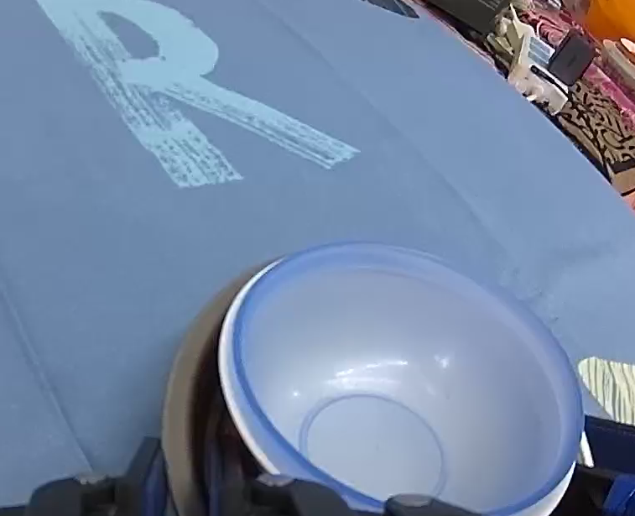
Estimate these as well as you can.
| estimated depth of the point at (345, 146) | 344mm |
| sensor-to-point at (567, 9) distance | 1209mm |
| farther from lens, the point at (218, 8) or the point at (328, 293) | the point at (218, 8) |
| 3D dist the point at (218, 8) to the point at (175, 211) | 218mm |
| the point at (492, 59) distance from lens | 785mm |
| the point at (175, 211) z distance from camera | 262mm |
